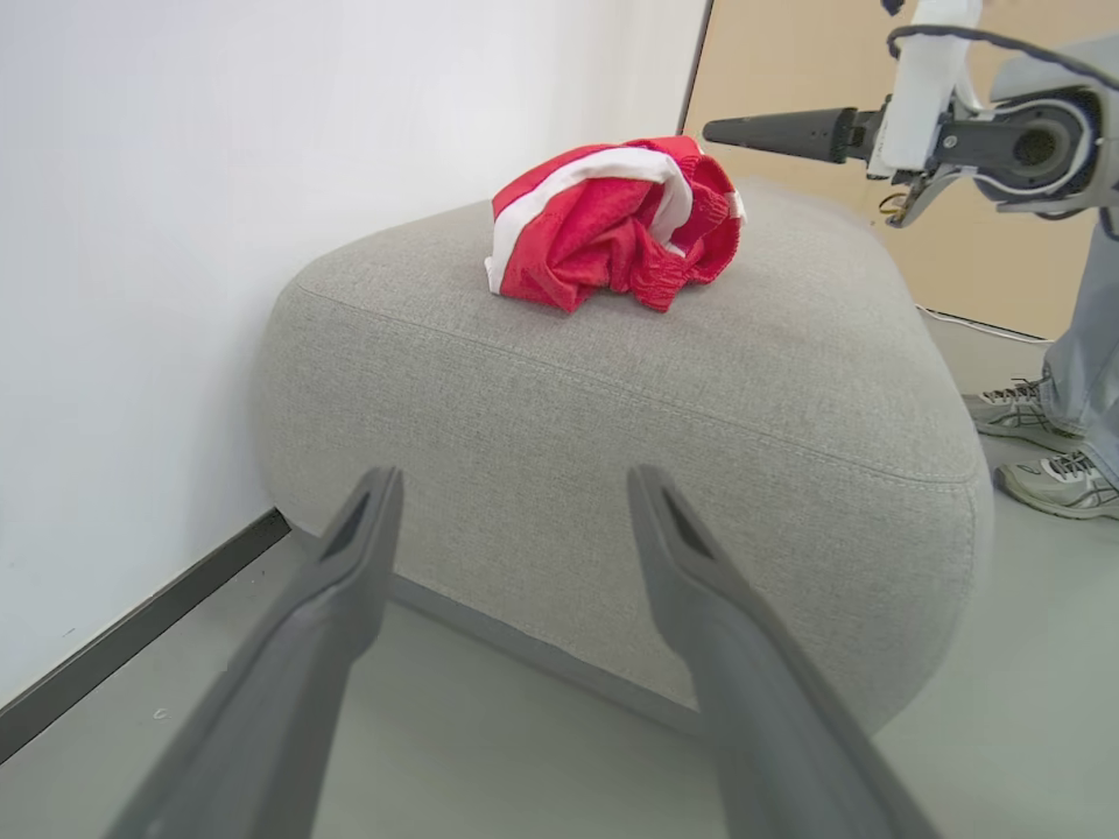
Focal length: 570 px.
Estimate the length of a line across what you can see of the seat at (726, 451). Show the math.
Actual size ≈ 53.1 cm
Edge pixels: (249, 413), (987, 472)
Size in the image = sqrt((987 - 249)^2 + (472 - 413)^2) = 740 px
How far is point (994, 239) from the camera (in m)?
1.580
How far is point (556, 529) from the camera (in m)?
0.383
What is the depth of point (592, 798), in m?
0.451
